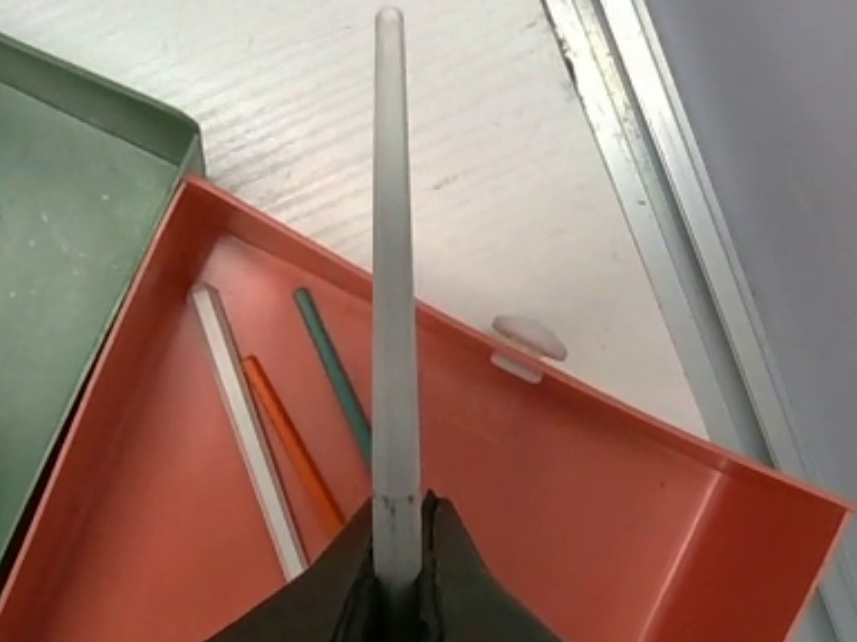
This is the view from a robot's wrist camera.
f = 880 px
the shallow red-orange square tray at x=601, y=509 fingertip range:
14.0cm
